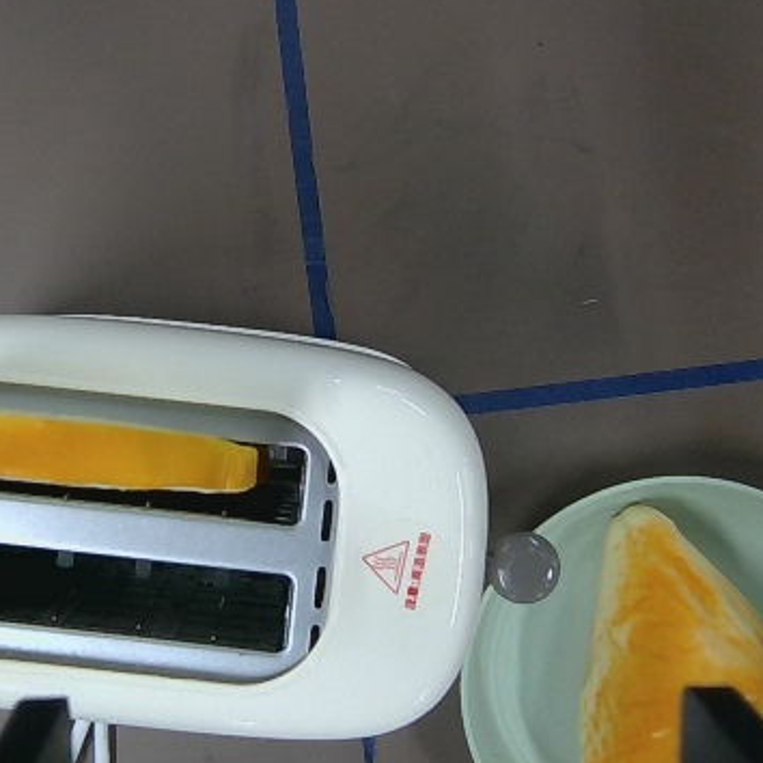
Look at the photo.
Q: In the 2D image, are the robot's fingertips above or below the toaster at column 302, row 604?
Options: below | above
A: below
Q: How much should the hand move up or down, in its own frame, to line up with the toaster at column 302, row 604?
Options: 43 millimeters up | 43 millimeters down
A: 43 millimeters down
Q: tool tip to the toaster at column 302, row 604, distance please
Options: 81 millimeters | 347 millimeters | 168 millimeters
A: 168 millimeters
